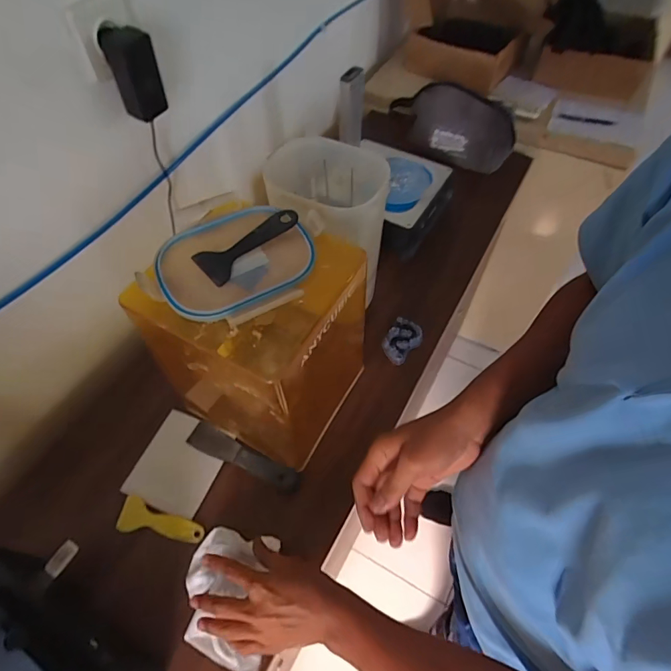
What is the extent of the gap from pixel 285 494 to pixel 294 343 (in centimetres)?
30.1

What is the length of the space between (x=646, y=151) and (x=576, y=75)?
300 mm

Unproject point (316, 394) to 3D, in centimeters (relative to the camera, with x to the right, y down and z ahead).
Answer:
(-3.1, 9.6, 70.0)

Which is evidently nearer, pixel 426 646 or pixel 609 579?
pixel 609 579

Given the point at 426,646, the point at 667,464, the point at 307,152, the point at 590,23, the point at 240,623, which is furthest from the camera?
the point at 590,23

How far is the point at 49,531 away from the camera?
2.003 ft

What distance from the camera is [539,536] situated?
32.2 centimetres

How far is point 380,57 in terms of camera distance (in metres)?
1.333

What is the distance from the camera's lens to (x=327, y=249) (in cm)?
50.6

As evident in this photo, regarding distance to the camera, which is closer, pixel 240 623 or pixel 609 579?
pixel 609 579

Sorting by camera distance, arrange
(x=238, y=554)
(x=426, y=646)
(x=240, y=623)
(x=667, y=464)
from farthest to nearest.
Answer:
(x=238, y=554) → (x=240, y=623) → (x=426, y=646) → (x=667, y=464)

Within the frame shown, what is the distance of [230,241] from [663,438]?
445 mm

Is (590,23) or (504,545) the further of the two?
(590,23)

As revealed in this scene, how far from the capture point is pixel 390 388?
73.4cm

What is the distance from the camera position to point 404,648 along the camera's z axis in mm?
405

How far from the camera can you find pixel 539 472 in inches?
12.94

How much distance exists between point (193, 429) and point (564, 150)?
1036 millimetres

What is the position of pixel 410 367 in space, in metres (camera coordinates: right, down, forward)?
(0.132, 0.057, 0.752)

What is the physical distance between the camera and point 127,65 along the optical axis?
53.5 cm

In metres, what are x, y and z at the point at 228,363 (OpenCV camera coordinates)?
(-0.110, 0.029, 0.435)

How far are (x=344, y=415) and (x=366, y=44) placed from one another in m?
1.052

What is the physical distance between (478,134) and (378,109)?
1.048ft

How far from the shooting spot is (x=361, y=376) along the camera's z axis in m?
0.731
